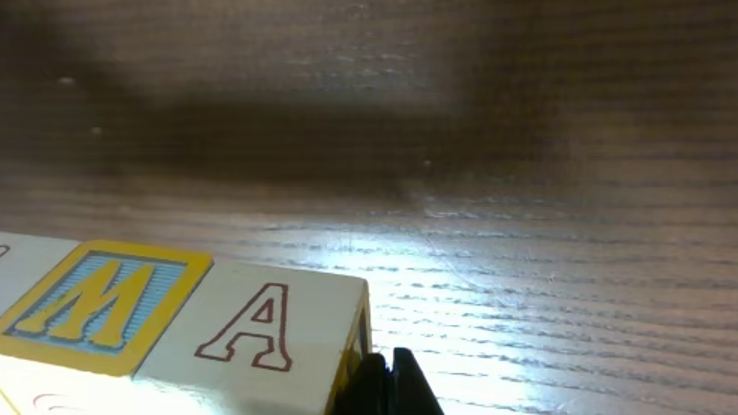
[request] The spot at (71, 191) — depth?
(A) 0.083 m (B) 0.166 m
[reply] B
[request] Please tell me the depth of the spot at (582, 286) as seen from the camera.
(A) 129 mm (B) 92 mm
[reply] A
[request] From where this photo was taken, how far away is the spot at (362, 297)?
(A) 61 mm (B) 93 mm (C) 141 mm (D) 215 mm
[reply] B
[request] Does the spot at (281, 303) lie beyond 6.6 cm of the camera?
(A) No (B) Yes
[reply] B
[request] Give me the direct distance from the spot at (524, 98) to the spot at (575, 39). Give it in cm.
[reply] 1.8 cm
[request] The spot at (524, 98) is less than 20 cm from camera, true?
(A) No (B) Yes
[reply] B
